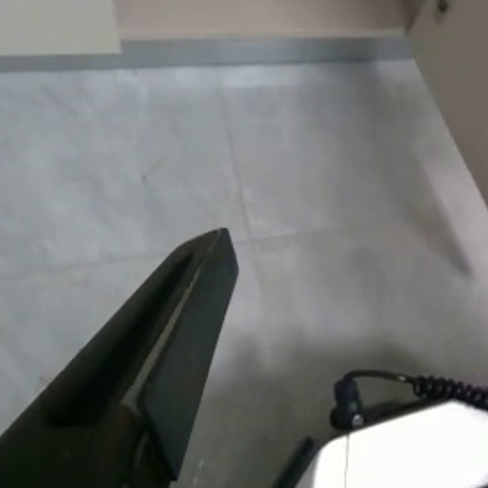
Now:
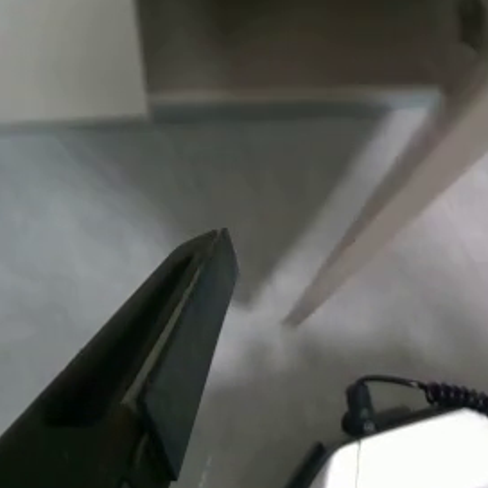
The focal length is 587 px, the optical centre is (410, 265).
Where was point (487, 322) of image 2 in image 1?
[459, 263]
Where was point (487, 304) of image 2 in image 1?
[459, 246]
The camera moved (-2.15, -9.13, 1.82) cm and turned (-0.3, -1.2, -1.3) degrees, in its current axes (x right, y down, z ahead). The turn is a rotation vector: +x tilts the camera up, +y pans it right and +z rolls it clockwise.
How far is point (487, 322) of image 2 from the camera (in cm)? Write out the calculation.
Match in image 1: (459, 263)
Lens distortion: small
With the camera's turn undone = (459, 263) rotated by (0.3, 1.2, 1.3) degrees = (471, 261)
Disparity in y = 261 − 322 = -61 px
Pixels from centre = 261 − 265 = -4 px
Depth = (focal length × move down − pixels from centre × move ahead) ÷ disparity = (587 × (-9.13) − (-4) × 1.82) ÷ (-61) = (-5359.31 − (-7.28)) ÷ (-61) = -5352.03 ÷ (-61) = 87.7 cm
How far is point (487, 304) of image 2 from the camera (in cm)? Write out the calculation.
Match in image 1: (459, 246)
Lens distortion: small
With the camera's turn undone = (459, 246) rotated by (0.3, 1.2, 1.3) degrees = (472, 244)
Disparity in y = 244 − 304 = -60 px
Pixels from centre = 244 − 265 = -21 px
Depth = (focal length × move down − pixels from centre × move ahead) ÷ disparity = (587 × (-9.13) − (-21) × 1.82) ÷ (-60) = (-5359.31 − (-38.22)) ÷ (-60) = -5321.09 ÷ (-60) = 88.7 cm
